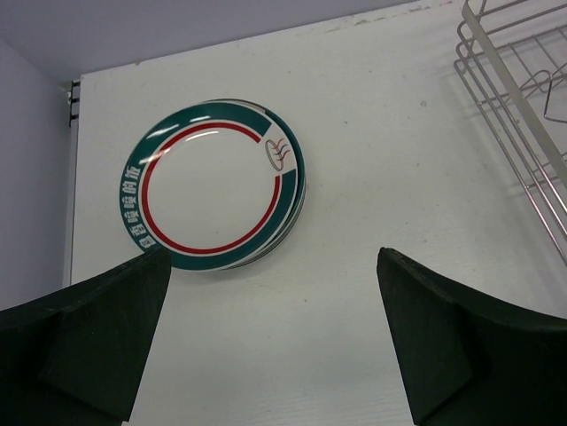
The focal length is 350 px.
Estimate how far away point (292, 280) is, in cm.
38.5
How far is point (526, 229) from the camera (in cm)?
36.5
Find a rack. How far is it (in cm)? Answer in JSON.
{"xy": [510, 66], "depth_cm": 41.8}
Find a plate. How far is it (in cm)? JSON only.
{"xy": [209, 182], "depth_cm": 42.0}
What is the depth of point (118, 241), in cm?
42.7
